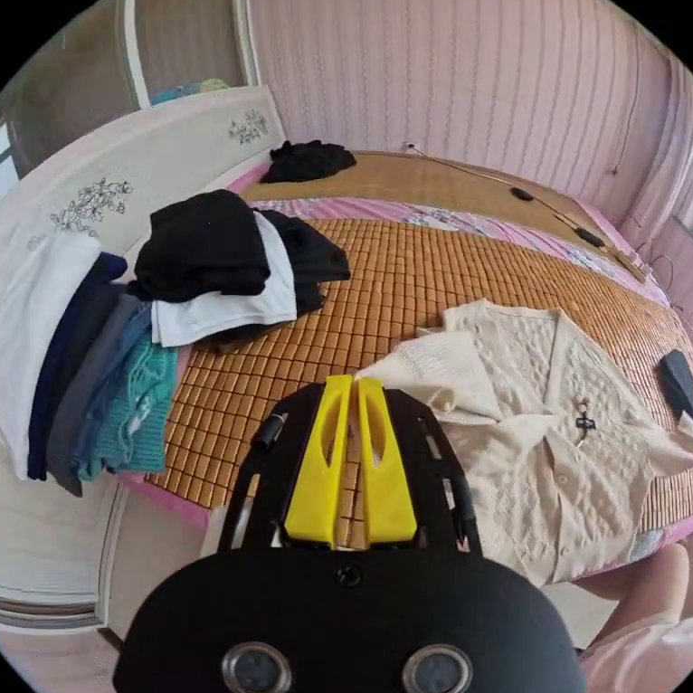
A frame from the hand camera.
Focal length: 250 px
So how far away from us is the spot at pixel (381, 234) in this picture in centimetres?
70.2 cm, roughly.
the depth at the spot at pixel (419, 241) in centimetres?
Approximately 68.1 cm.
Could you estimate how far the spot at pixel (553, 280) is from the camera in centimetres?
The camera is 58.9 cm from the spot at pixel (553, 280).
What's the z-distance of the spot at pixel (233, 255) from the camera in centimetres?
Maybe 33.7 cm.
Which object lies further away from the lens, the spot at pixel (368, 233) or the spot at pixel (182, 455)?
I think the spot at pixel (368, 233).
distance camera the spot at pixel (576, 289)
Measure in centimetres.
That's 57.1 cm.
